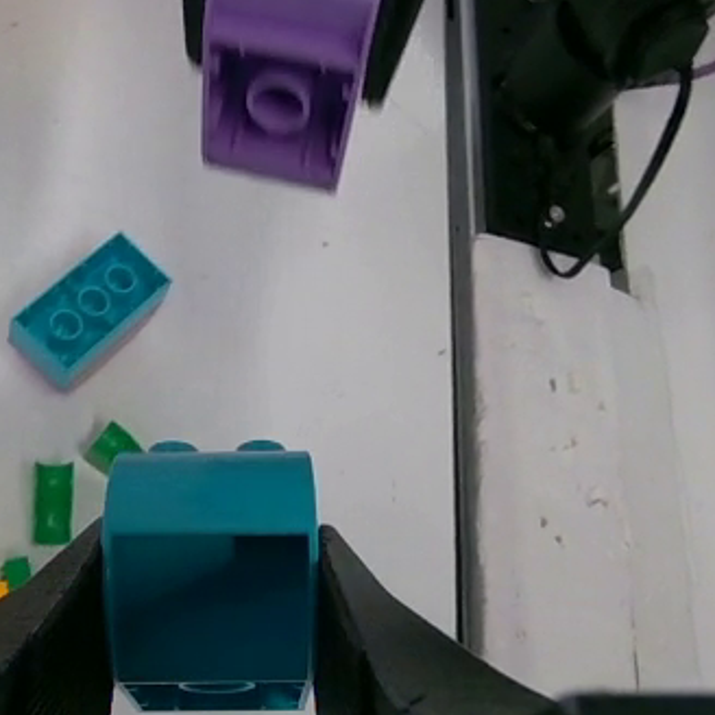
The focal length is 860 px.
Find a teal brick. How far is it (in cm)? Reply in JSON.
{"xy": [212, 580], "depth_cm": 12.7}
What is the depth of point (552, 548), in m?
0.431
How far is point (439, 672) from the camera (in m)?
0.083
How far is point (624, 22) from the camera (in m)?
0.406
